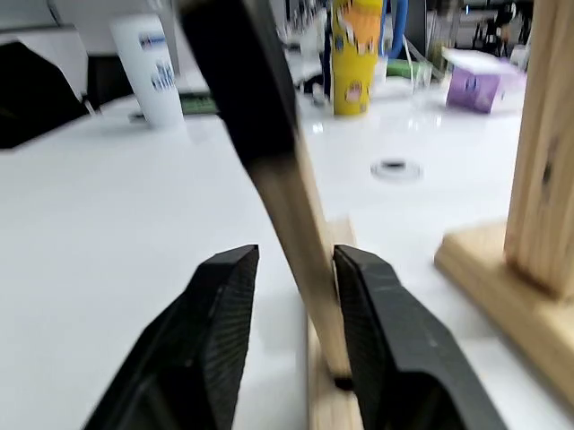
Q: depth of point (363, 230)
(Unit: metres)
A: 0.233
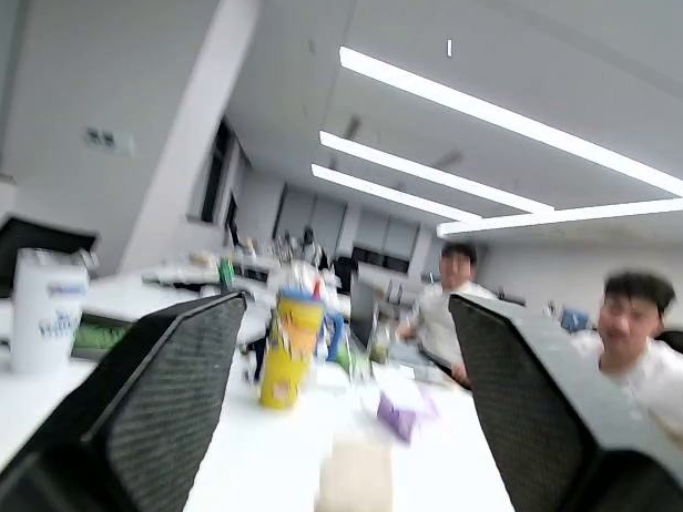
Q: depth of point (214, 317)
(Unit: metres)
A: 0.079
